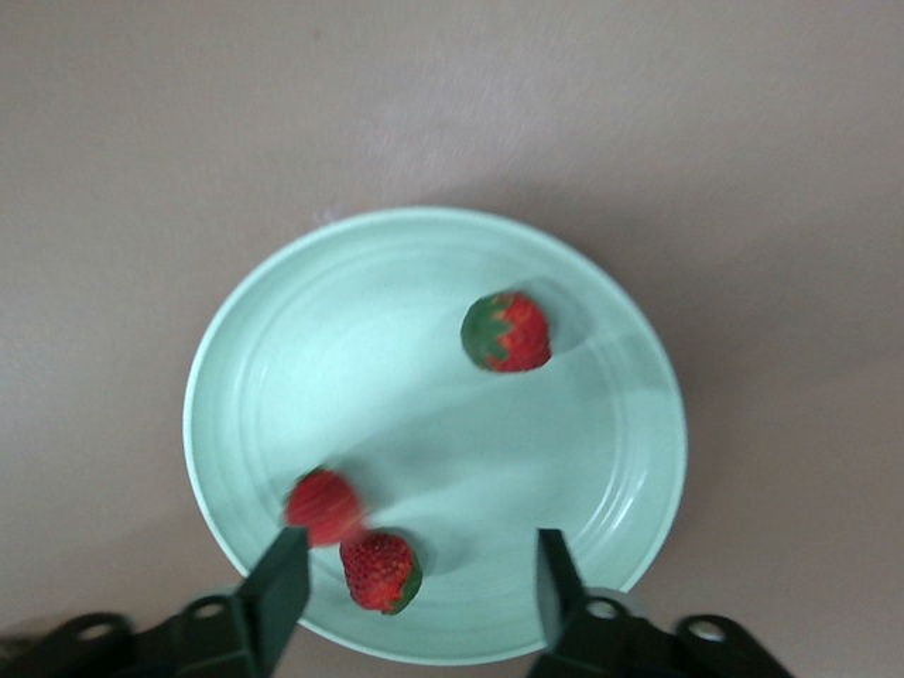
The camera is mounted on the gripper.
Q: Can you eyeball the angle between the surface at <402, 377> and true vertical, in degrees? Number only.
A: 89
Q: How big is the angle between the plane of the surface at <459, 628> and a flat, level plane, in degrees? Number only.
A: 38
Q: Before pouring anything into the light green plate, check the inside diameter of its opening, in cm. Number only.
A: 19
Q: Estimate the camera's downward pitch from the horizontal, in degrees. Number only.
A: 74
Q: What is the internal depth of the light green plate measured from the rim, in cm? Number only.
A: 2
